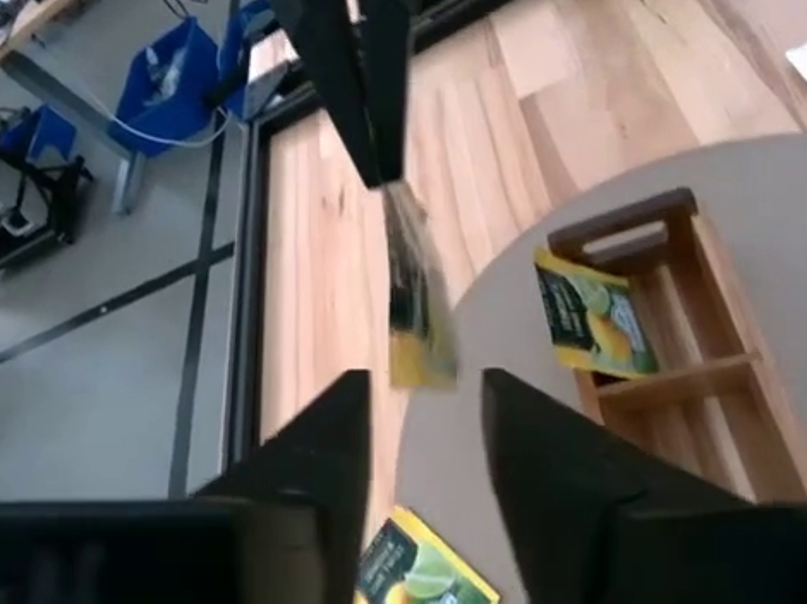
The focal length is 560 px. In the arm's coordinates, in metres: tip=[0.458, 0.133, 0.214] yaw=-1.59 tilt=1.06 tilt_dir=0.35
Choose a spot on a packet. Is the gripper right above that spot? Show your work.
Packet: pixel (412, 313)
Going straight down, the gripper lands at: (650, 561)
Offset right in the image ≈ -0.001 m
Offset up in the image ≈ 0.018 m
Image right, in the arm's axes = (cos(yaw), sin(yaw)) = (cos(-1.59), sin(-1.59)) = (-0.019, -1.000)
Image up, in the arm's axes = (-sin(yaw), cos(yaw)) = (1.000, -0.019)
Move = offset right × image right + offset up × image up = -0.001 × (-0.019, -1.000) + 0.018 × (1.000, -0.019) = (0.018, 0.001) m
Target = tip + move = (0.458, 0.133) + (0.018, 0.001) = (0.476, 0.134) m
Distance to move = √(0.018² + 0.001²) = 0.018 m
Lined up (within 0.02 m)? 0.018 < 0.02, so yes
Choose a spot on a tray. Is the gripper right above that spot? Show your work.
Tray: pixel (684, 313)
Going straight down, the gripper lands at: (650, 561)
Offset right in the image ≈ 0.048 m
Offset up in the image ≈ 0.113 m
Image right, in the arm's axes = (cos(yaw), sin(yaw)) = (cos(-1.59), sin(-1.59)) = (-0.019, -1.000)
Image up, in the arm's axes = (-sin(yaw), cos(yaw)) = (1.000, -0.019)
Move = offset right × image right + offset up × image up = 0.048 × (-0.019, -1.000) + 0.113 × (1.000, -0.019) = (0.112, -0.050) m
Target = tip + move = (0.458, 0.133) + (0.112, -0.050) = (0.570, 0.083) m
Distance to move = √(0.112² + (-0.050)²) = 0.123 m
Lined up (within 0.02 m)? 0.123 ≥ 0.02, so no
